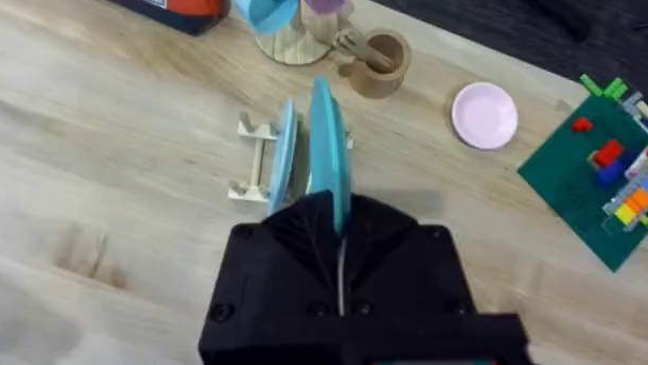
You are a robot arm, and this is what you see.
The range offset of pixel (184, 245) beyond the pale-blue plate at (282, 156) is 0.10 m.
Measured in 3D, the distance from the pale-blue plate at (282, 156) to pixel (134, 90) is 0.23 m.
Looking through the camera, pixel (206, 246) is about 0.42 m away.
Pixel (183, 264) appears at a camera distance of 0.42 m.
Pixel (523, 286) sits 0.44 m from the camera.
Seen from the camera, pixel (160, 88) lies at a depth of 0.44 m.
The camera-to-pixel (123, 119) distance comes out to 0.43 m.
